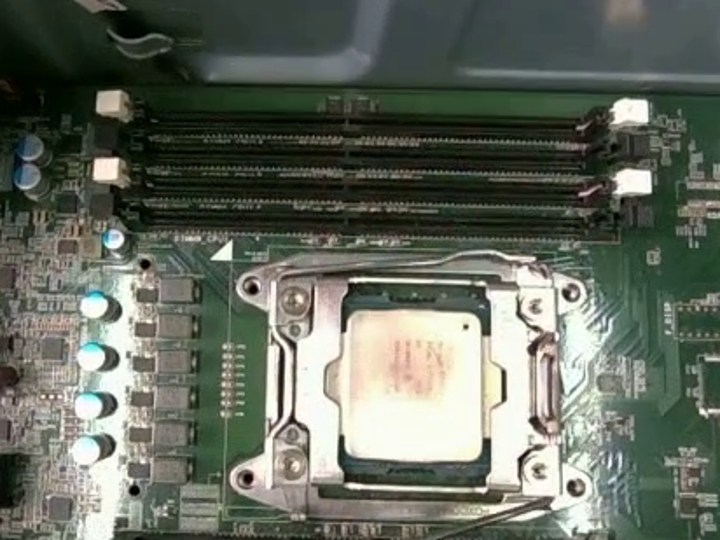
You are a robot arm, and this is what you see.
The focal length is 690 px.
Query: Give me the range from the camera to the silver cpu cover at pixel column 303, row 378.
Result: I'd say 19.5 cm.
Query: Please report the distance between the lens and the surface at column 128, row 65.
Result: It's roughly 20.5 cm from the lens.
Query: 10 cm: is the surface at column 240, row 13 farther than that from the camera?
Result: yes
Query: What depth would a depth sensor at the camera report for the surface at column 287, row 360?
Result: Close to 19.6 cm.
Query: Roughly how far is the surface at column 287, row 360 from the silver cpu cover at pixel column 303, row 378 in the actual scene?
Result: Roughly 0.7 cm.
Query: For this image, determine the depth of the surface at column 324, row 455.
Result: That's 19.1 cm.
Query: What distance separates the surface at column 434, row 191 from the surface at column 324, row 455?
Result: I'd say 8.4 cm.
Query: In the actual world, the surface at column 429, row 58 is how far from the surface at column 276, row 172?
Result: My estimate is 5.5 cm.
